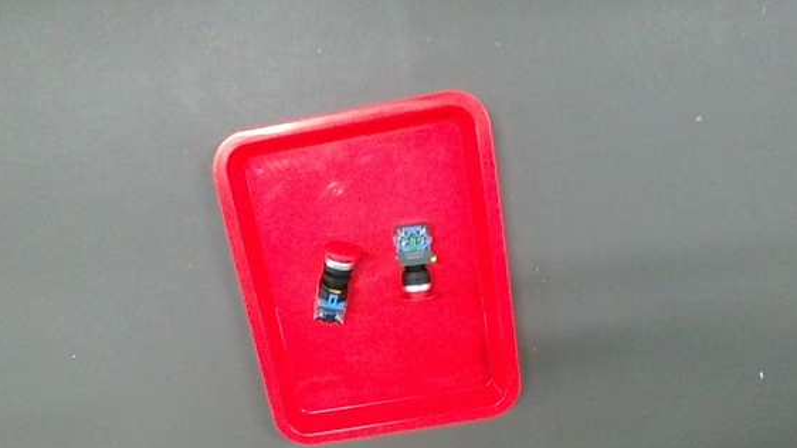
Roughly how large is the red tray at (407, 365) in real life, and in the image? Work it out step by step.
Actual size: about 33.2 cm
Edges: (345, 112), (407, 429)
Size in pixels = sqrt((407 - 345)^2 + (429 - 112)^2) = 323 px
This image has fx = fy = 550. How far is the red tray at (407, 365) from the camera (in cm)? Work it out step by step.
Distance = focal length * actual size / size in pixels = 550 * 33.2 / 323 = 56.5 cm
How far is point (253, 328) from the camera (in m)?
0.568
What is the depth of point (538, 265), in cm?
57.0
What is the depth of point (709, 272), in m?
0.569
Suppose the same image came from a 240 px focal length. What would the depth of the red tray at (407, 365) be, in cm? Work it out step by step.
Distance = focal length * actual size / size in pixels = 240 * 33.2 / 323 = 24.7 cm
